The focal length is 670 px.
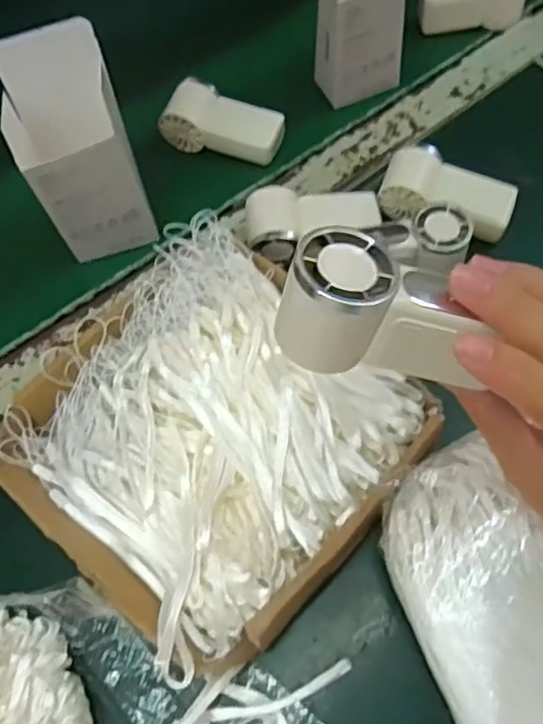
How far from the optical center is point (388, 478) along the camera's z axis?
0.35 m

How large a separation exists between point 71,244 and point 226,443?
0.20 m

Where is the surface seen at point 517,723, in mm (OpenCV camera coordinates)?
(114, 168, 310)

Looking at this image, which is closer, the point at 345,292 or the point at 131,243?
the point at 345,292

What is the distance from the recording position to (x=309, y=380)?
0.38 metres

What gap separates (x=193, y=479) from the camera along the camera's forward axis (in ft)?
1.25

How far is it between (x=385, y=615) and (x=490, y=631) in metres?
0.07

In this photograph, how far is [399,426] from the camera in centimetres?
36.7

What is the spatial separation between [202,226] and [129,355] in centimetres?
9.3

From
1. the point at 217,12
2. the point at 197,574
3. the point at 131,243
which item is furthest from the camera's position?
the point at 217,12

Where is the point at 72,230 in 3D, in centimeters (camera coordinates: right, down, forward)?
(-13.8, -9.2, 47.3)

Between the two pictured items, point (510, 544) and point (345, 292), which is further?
point (510, 544)

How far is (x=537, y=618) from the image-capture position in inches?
12.39

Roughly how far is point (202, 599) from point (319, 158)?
340 mm

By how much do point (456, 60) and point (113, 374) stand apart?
1.329 feet

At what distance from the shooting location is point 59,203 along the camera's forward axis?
0.45 meters

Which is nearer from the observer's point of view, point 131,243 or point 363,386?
point 363,386

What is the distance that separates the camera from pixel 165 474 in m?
0.39

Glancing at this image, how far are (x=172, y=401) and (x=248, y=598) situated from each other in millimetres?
120

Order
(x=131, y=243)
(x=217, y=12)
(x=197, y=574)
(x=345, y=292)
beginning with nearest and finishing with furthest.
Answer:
(x=345, y=292) → (x=197, y=574) → (x=131, y=243) → (x=217, y=12)

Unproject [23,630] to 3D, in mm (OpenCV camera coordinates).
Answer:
(-134, 146, 377)

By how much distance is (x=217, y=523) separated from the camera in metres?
0.38

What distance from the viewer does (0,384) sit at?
1.484 feet
